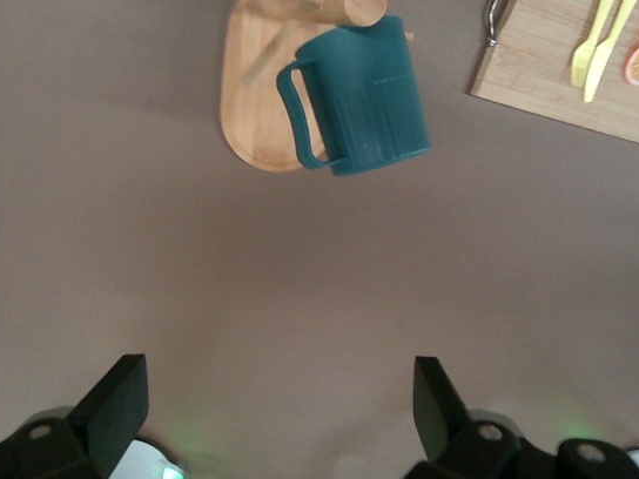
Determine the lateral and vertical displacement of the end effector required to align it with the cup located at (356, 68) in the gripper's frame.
4.2 cm right, then 14.5 cm up
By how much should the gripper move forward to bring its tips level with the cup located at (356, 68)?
15.4 cm
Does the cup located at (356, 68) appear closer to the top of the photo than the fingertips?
yes
